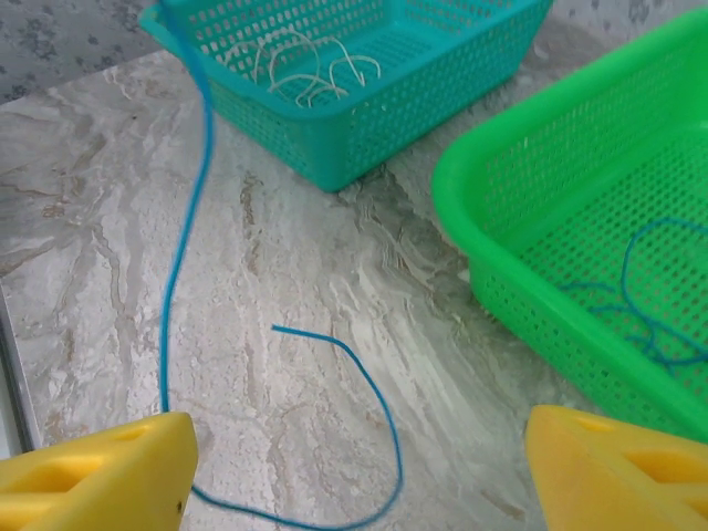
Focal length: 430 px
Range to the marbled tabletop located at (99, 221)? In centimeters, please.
37 centimeters.
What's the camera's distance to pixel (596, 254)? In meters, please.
0.32 meters.
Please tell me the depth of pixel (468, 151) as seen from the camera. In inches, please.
10 inches.
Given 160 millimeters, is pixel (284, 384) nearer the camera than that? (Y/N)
N.
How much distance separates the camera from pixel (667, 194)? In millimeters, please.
351 millimeters.
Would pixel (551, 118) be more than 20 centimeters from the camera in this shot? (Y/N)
Y.
